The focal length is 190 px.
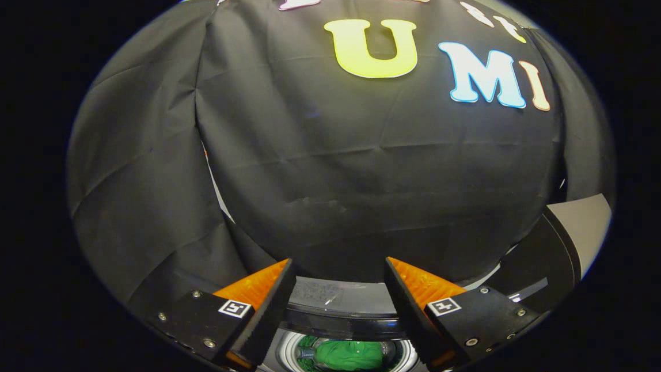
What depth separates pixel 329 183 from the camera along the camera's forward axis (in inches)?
25.60

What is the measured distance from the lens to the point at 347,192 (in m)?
0.665

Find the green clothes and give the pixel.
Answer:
(349, 355)

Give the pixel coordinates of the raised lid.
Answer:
(545,258)

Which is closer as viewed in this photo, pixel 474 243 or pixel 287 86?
pixel 287 86

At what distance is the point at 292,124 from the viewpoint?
0.565m

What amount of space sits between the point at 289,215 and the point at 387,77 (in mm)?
645

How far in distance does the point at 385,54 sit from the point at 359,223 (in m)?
0.713

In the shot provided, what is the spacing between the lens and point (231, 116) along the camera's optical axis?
0.507 m

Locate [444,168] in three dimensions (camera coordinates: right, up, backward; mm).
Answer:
(412, 74, -596)

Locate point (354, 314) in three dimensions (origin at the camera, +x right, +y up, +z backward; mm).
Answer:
(34, -244, -239)

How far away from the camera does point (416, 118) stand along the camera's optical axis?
0.546 m

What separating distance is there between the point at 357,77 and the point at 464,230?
0.836m

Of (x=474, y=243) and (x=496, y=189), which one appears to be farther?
(x=474, y=243)

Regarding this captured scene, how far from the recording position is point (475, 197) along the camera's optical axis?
2.007 feet

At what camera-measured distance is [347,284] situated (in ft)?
1.022

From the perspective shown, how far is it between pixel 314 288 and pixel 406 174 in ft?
1.685

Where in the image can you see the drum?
(285, 355)

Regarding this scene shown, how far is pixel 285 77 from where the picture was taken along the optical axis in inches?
19.68

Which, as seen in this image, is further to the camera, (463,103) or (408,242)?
(408,242)
